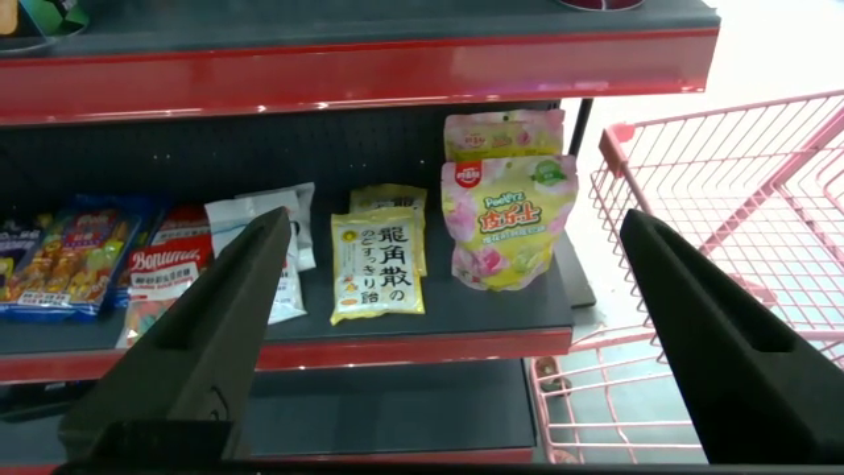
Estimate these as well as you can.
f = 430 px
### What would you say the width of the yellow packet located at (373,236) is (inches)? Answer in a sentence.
From the image, the width of the yellow packet located at (373,236) is estimated at 4.9in.

